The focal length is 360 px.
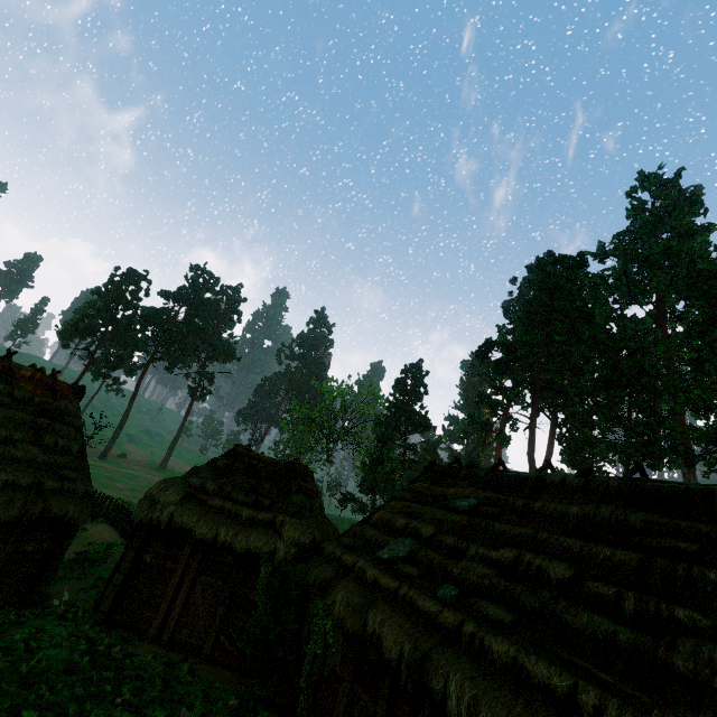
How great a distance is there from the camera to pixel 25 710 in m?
7.62

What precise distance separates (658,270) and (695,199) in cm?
1612

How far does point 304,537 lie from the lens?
12.1 meters

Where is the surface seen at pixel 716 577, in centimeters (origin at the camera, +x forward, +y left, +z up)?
(530, -529, -324)

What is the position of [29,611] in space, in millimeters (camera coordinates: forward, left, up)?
(12328, 11307, -8687)

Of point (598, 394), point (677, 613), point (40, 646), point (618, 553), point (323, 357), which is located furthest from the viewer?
point (323, 357)

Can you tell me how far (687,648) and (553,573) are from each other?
2.13 m

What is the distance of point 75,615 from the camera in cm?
1134

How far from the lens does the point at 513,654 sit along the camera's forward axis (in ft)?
17.9

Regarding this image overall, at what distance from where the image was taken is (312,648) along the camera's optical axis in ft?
31.5

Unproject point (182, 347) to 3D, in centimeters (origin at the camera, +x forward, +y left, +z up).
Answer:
(6009, 2958, 178)

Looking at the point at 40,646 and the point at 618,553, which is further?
the point at 40,646

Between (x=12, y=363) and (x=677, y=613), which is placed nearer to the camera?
(x=677, y=613)

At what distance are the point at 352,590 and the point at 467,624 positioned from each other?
138 inches

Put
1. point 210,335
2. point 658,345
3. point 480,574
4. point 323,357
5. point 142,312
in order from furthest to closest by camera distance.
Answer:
point 323,357, point 210,335, point 142,312, point 658,345, point 480,574

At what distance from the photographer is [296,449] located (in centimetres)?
6125

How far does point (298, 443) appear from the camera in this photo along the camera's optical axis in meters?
63.9

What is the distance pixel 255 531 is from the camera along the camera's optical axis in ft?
39.6

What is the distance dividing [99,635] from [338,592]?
298 inches

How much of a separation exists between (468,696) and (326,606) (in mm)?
5358

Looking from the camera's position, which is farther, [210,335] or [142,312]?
[210,335]

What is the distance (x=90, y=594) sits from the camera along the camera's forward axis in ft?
43.5

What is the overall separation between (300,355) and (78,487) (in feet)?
212
